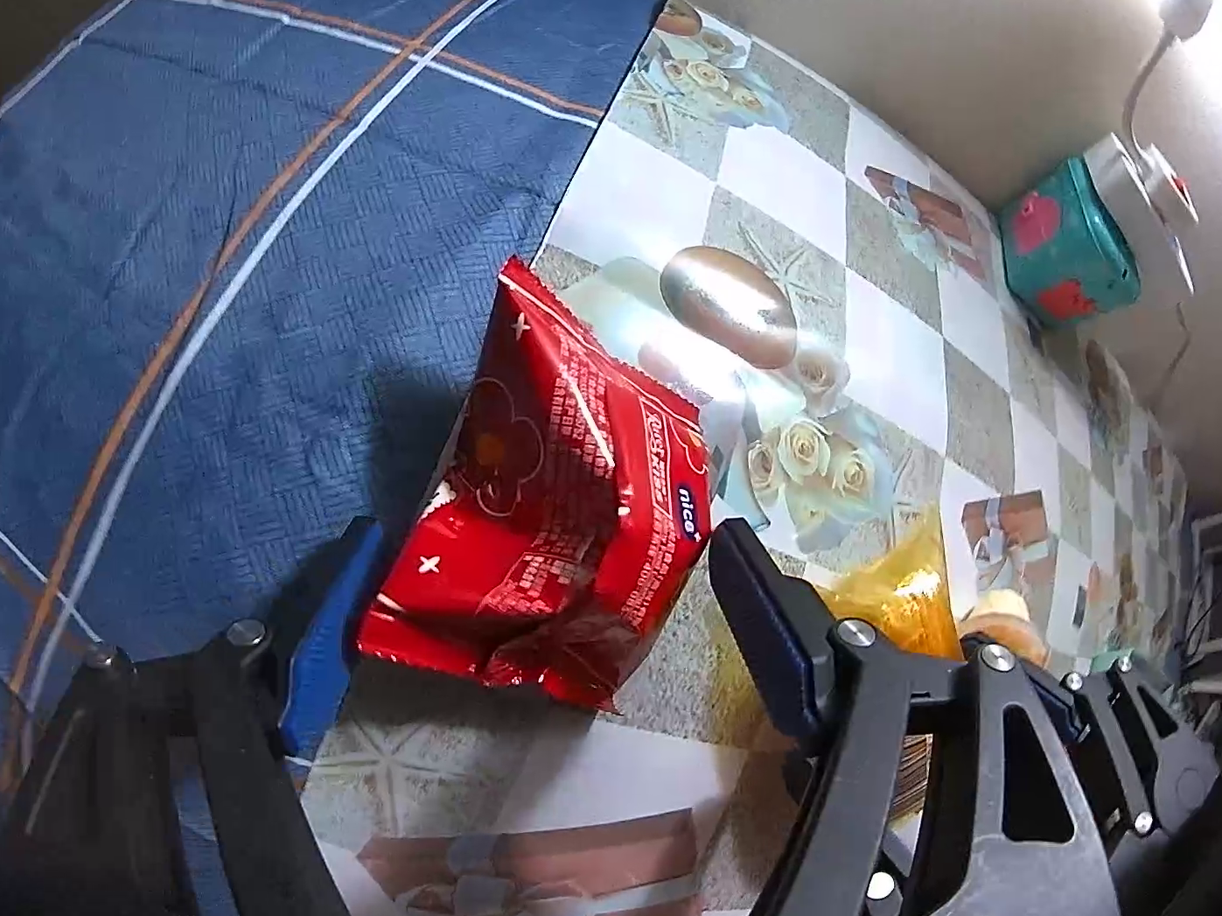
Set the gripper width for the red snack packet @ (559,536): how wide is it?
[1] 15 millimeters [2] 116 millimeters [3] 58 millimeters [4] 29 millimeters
3

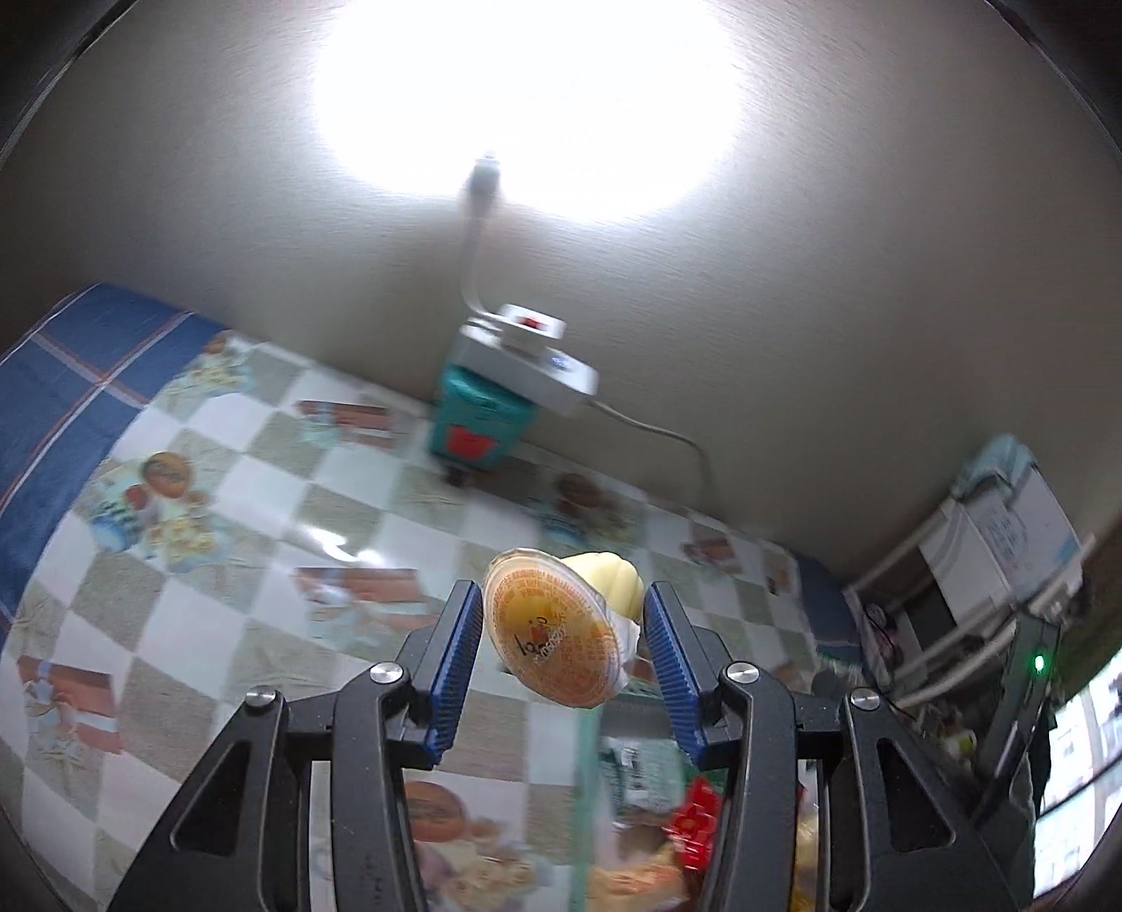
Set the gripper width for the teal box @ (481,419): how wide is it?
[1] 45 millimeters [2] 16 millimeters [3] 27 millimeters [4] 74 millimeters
4

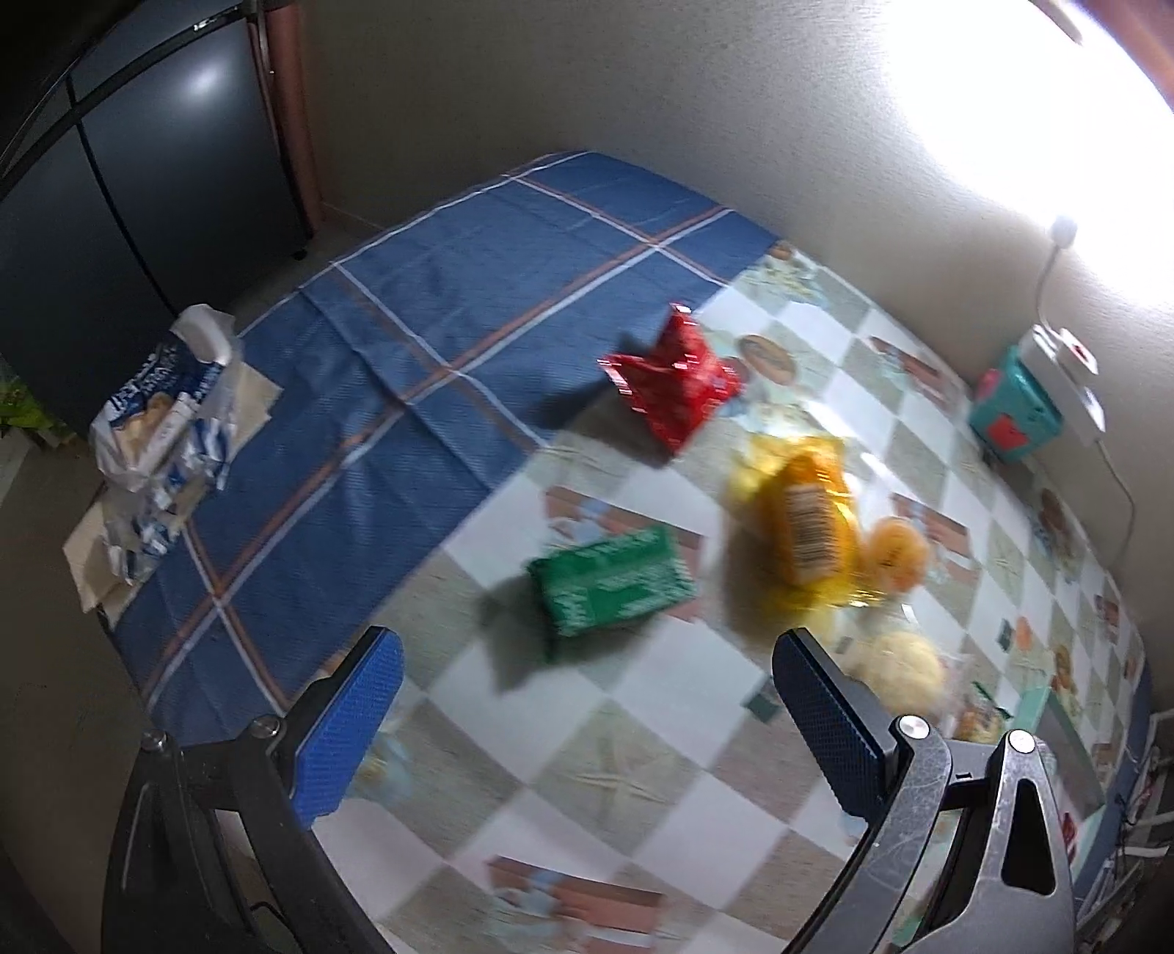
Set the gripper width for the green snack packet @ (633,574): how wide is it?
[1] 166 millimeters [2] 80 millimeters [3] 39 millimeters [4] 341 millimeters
3

